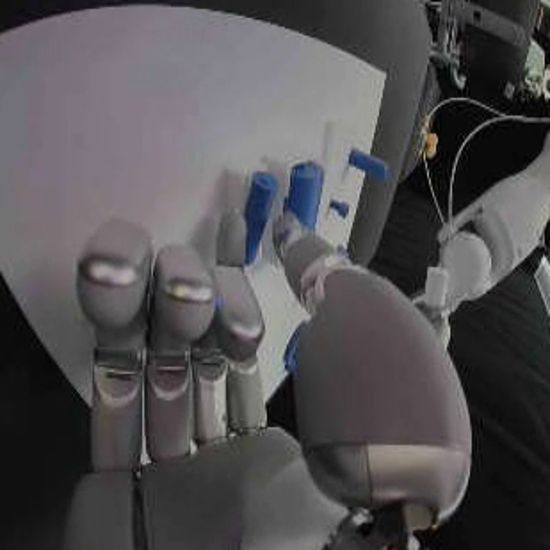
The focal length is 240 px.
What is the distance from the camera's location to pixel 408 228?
183.5cm

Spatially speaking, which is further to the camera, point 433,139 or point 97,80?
point 433,139

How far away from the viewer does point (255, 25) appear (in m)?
0.102

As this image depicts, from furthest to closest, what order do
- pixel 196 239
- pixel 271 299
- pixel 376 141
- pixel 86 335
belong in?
pixel 376 141 > pixel 271 299 > pixel 196 239 > pixel 86 335

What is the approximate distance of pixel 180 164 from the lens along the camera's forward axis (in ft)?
0.341

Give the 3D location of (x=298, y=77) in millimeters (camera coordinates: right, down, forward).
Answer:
(17, -107, 143)

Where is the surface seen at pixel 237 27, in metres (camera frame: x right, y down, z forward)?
(-0.017, -0.099, 0.095)

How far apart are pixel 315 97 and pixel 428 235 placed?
210.3 centimetres

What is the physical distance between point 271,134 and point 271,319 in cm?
15.7

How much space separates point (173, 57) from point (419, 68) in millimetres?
578

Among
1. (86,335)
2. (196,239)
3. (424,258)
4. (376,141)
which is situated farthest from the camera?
(424,258)

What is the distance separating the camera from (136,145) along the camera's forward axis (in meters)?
0.082

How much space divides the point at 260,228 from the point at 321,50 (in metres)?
0.120

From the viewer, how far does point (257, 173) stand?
0.446 feet

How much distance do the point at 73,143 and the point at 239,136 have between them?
0.278ft

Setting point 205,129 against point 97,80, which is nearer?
point 97,80

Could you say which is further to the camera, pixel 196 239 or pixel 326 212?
pixel 326 212

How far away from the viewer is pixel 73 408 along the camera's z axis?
0.094 metres

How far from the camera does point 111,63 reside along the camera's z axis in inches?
2.41

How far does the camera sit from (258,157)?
0.144 m

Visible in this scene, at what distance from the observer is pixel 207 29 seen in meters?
0.084

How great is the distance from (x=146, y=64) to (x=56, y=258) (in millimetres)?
70

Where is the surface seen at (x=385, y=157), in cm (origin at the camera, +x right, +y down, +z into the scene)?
(20.7, -17.8, 40.6)
